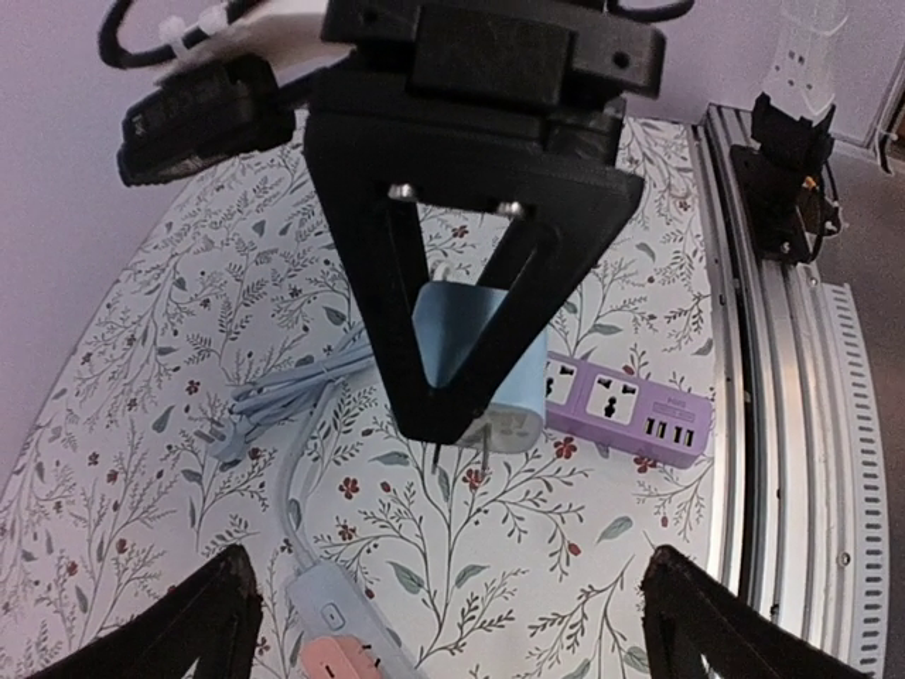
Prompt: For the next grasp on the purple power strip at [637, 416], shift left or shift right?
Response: right

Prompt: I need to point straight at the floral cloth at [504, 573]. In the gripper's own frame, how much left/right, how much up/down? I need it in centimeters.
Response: right: 3.8 and down: 19.4

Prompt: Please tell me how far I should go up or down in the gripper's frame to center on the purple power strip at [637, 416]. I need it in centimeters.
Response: down: 10.5

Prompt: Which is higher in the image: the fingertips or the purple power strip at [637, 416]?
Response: the purple power strip at [637, 416]

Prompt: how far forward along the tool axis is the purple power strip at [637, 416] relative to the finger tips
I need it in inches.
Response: 8.3

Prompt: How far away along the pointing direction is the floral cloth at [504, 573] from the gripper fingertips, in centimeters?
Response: 14.6

